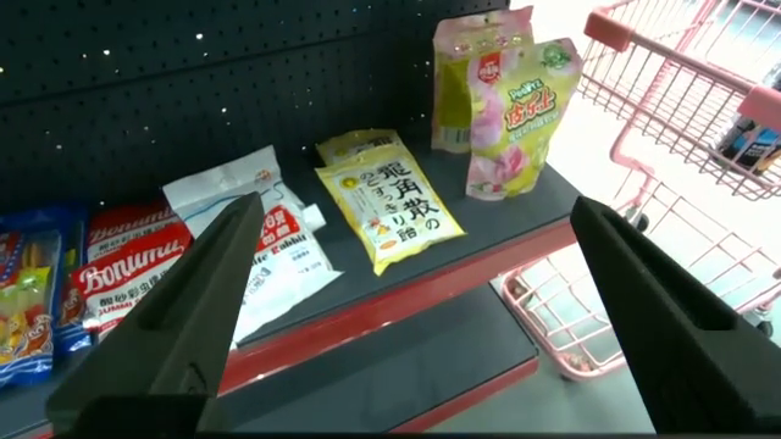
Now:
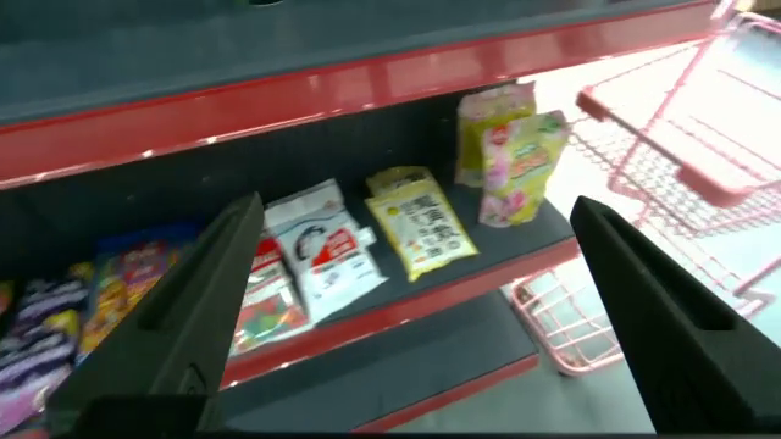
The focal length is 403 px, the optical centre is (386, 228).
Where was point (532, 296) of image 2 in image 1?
[527, 289]
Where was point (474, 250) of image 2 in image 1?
[458, 230]
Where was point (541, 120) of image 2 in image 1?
[544, 50]
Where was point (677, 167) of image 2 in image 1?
[739, 96]
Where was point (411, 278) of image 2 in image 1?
[376, 270]
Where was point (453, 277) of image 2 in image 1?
[433, 267]
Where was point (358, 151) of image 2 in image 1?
[302, 107]
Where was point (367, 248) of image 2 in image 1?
[314, 233]
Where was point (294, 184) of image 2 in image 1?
[218, 153]
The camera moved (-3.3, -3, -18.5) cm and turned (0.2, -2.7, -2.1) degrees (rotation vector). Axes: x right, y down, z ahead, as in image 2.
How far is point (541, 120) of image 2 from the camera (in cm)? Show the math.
Same point in image 1: (544, 50)
Lens distortion: small
With the camera's turn undone = (544, 50) rotated by (-0.2, 2.7, 2.1) degrees = (573, 54)
Disparity in y = 54 - 120 = -66 px
Pixels from centre = 54 - 228 = -174 px
Depth = (focal length * move down - pixels from centre * move ahead) / disparity = (403 * (-3) - (-174) * (-18.5)) / (-66) = (-1209 - 3219) / (-66) = -4428 / (-66) = 67.1 cm
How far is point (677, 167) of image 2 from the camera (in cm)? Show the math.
Same point in image 1: (739, 96)
Lens distortion: small
With the camera's turn undone = (739, 96) rotated by (-0.2, 2.7, 2.1) degrees = (778, 106)
Disparity in x = 778 - 677 = 101 px
Pixels from centre = 778 - 386 = 392 px
Depth = (focal length * move right - pixels from centre * move ahead) / disparity = (403 * (-3.3) - 392 * (-18.5)) / 101 = (-1329.9 - (-7252)) / 101 = 5922.1 / 101 = 58.6 cm
